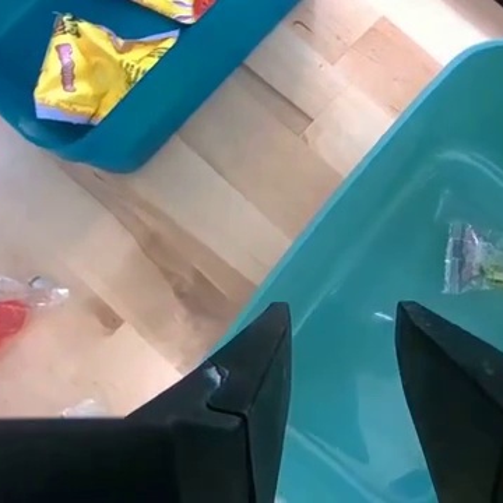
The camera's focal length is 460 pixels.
For the fingertips to meet the yellow candy packet at (95, 64), what sideways, vertical and forward/back shift is required?
=> 12.0 centimeters left, 6.3 centimeters up and 15.1 centimeters forward in the gripper frame.
How far apart sideways are the gripper tips and the teal bin at (484, 161), and in what direction?
=> 7.9 centimeters right, more or less.
Along the line the hand is pointing, how far ahead of the fingertips does the teal bin at (484, 161) lie?
=> 14.4 centimeters more.
Where is the teal bin at (484, 161) vertically relative to where my hand is pointing, in the wrist camera image?
=> Around 1.5 centimeters up, I think.
